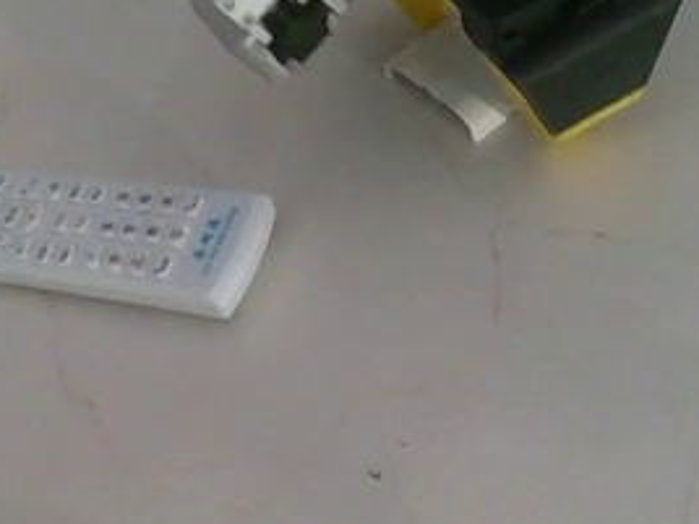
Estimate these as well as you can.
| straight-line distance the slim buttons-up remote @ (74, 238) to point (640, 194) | 20.6 cm |
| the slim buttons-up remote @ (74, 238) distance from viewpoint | 38.8 cm |
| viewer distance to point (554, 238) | 36.1 cm |
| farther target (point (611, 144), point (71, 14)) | Point (71, 14) |
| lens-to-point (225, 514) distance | 32.7 cm |
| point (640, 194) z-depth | 36.3 cm |
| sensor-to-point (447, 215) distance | 37.8 cm |
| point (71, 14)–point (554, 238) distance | 28.0 cm |
